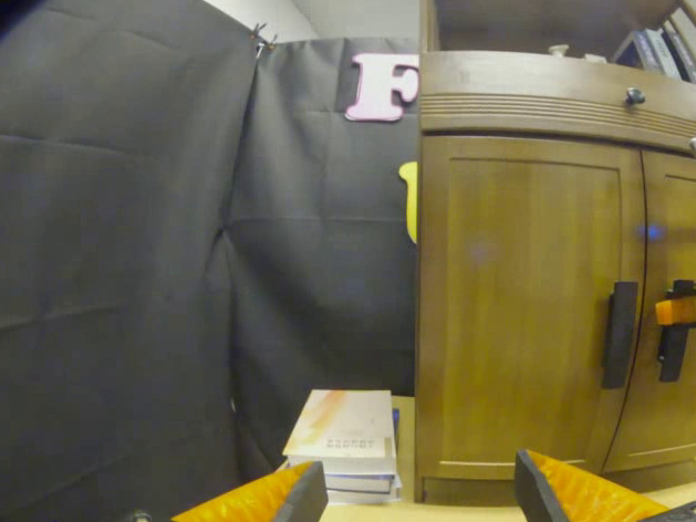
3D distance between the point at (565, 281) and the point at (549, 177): 0.055 meters
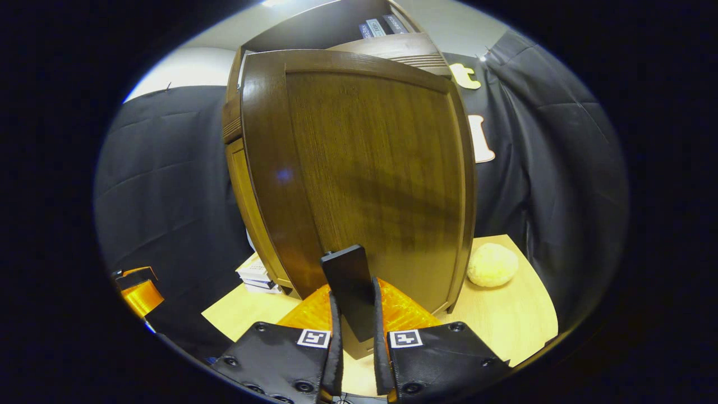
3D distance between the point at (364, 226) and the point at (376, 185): 0.036 meters
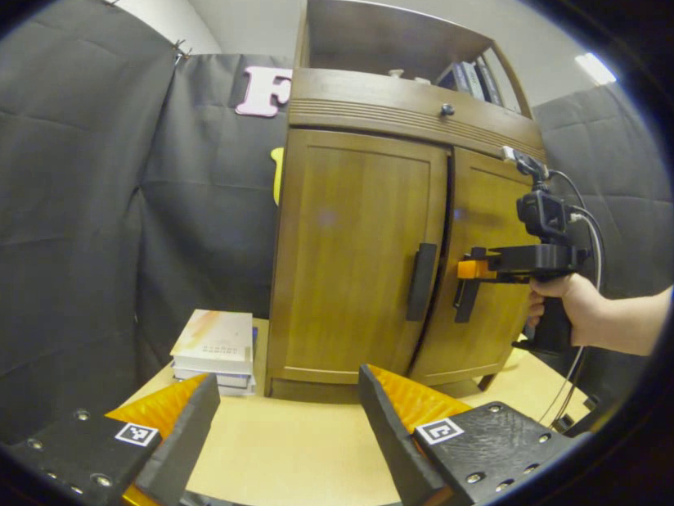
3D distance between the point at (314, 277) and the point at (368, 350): 0.079 meters
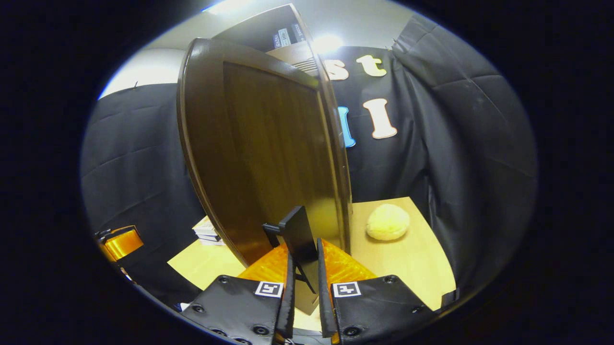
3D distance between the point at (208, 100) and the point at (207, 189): 0.076 meters
